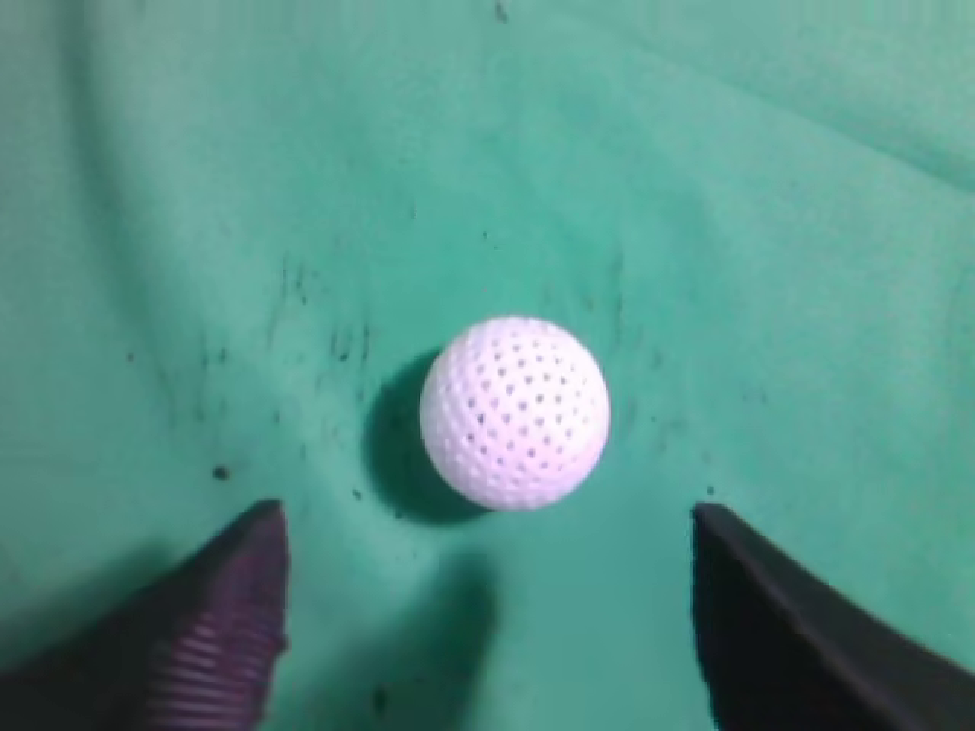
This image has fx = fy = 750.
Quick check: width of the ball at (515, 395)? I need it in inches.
1.6
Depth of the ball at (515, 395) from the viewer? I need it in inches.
5.9
